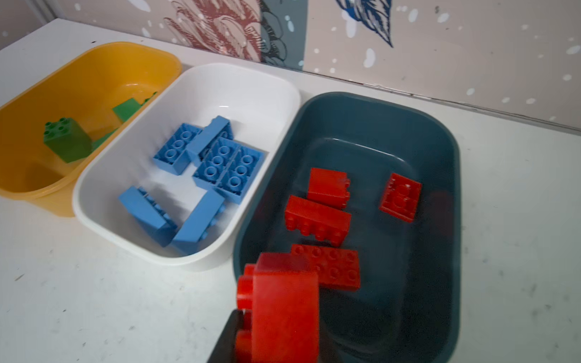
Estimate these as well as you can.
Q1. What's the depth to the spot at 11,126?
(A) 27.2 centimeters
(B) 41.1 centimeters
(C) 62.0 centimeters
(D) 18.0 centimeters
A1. A

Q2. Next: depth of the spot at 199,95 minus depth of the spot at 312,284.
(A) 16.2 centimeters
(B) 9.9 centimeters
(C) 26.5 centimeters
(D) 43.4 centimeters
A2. C

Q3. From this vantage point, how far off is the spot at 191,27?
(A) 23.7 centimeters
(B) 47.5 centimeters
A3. B

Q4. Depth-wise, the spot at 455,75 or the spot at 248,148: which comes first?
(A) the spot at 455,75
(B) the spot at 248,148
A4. B

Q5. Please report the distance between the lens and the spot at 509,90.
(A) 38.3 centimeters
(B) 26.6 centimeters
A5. A

